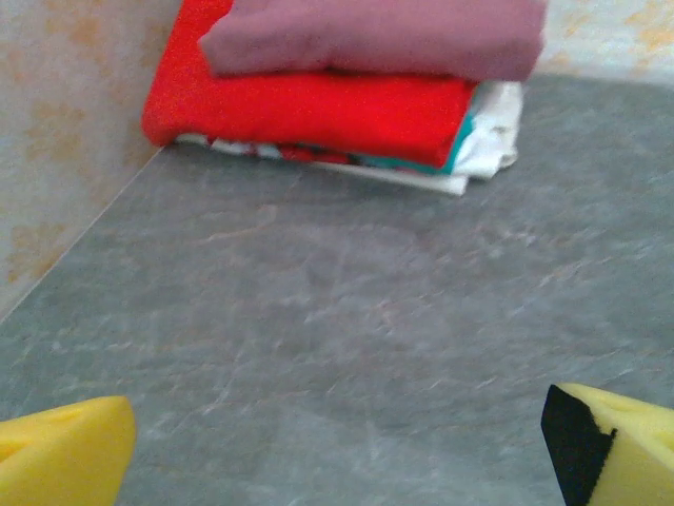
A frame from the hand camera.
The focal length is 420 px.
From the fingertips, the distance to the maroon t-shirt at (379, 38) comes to 25 cm.
